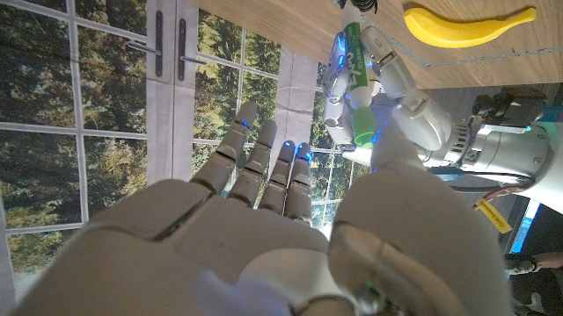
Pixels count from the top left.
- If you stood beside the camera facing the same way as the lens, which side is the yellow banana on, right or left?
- right
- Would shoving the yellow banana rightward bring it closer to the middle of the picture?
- no
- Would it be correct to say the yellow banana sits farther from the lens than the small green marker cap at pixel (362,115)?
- yes
